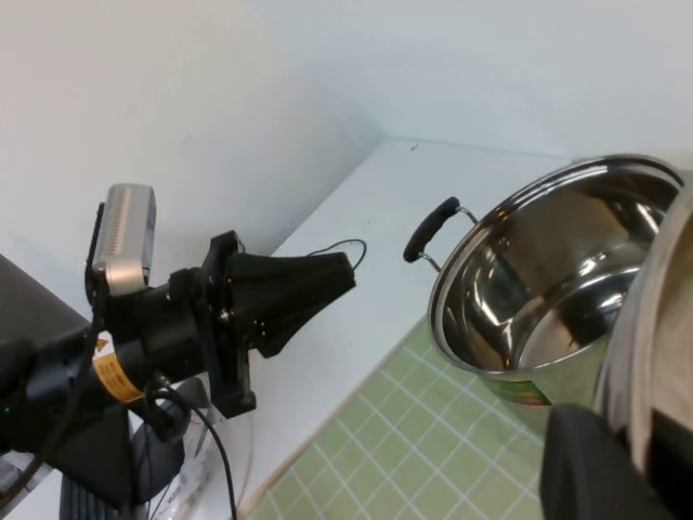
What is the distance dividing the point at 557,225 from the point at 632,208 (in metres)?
0.073

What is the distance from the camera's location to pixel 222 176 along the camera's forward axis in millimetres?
1452

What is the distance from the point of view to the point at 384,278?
0.989 metres

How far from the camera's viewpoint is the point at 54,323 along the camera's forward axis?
102.8 centimetres

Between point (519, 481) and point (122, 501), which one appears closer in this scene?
point (519, 481)

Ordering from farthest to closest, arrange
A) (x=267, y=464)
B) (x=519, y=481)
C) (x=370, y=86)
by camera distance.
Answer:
(x=370, y=86) → (x=267, y=464) → (x=519, y=481)

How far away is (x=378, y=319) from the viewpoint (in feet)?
3.033

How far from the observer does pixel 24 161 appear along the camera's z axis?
4.136 ft

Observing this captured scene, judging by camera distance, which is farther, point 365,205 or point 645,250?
point 365,205

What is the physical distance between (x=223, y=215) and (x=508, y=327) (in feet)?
3.147

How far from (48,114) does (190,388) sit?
1.964ft

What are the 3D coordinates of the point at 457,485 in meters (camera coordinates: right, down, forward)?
(0.106, 0.198, 0.619)

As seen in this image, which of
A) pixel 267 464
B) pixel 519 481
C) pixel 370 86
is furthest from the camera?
pixel 370 86

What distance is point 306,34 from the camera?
1240 millimetres

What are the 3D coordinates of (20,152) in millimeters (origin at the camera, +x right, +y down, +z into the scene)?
(-612, -231, 1252)

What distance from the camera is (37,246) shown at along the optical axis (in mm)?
1323

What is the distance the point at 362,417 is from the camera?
0.792 m

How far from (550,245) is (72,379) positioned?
45.0 cm

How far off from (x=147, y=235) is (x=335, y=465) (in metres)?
0.465

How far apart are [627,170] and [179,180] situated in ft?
3.412

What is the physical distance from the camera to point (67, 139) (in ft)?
4.209

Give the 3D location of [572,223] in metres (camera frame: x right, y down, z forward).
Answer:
(0.218, -0.049, 0.633)

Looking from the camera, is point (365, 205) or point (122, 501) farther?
point (365, 205)
